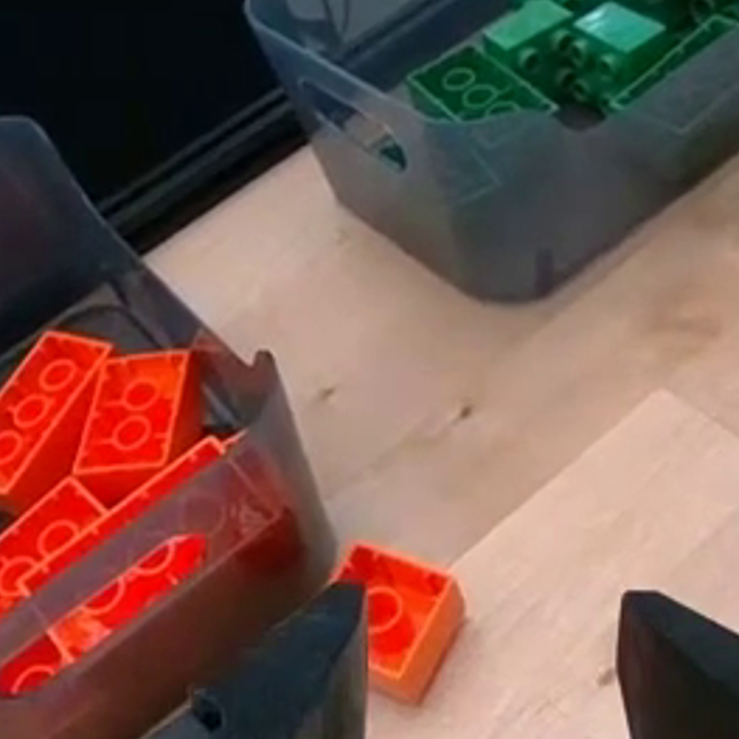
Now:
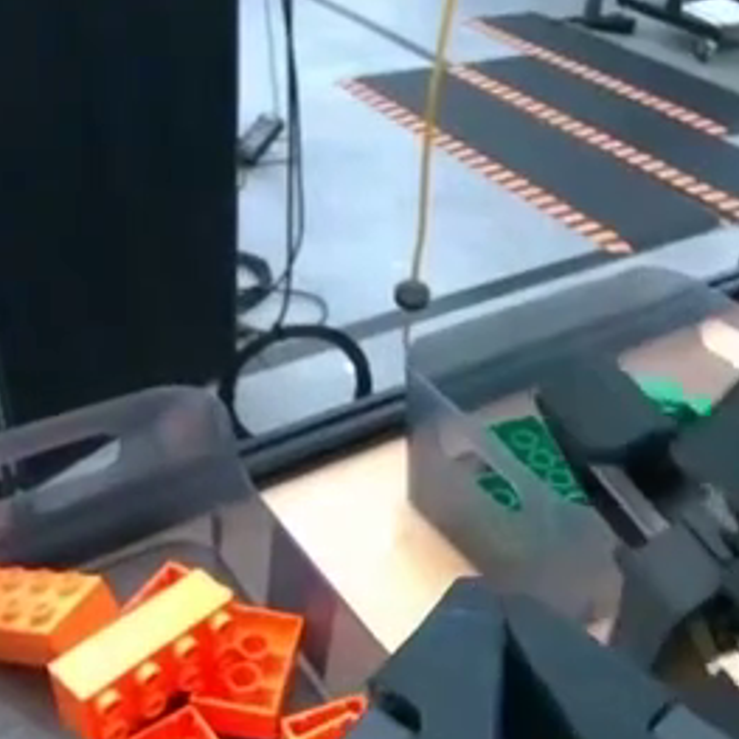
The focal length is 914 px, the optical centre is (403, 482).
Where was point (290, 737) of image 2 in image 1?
[159, 488]
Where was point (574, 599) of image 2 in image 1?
[521, 248]
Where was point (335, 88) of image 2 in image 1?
out of view
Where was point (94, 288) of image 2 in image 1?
[129, 107]
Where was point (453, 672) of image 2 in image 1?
on the gripper
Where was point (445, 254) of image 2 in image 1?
out of view
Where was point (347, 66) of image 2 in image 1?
out of view
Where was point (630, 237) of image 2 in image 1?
out of view
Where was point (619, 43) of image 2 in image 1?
out of view
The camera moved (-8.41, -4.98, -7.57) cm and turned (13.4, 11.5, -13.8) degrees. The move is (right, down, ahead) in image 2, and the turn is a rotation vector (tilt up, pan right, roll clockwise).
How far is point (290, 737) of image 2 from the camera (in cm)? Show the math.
Match in image 1: (159, 488)
Lens distortion: small
Corrected for the turn = (159, 488) rotated by (-13.4, -11.5, 13.8) degrees = (-80, 625)
Parallax in x = -80 - 290 = -370 px
Pixels from centre = -80 - 403 = -483 px
Depth = (focal length * move right - pixels from centre * move ahead) / parallax = (914 * (-8.41) - (-483) * (-7.57)) / (-370) = (-7686.74 - 3656.31) / (-370) = -11343.05 / (-370) = 30.7 cm
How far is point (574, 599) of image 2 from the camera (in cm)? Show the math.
Match in image 1: (521, 248)
Lens distortion: small
Corrected for the turn = (521, 248) rotated by (-13.4, -11.5, 13.8) degrees = (362, 478)
Parallax in x = 362 - 574 = -212 px
Pixels from centre = 362 - 403 = -41 px
Depth = (focal length * move right - pixels from centre * move ahead) / parallax = (914 * (-8.41) - (-41) * (-7.57)) / (-212) = (-7686.74 - 310.37) / (-212) = -7997.11 / (-212) = 37.7 cm
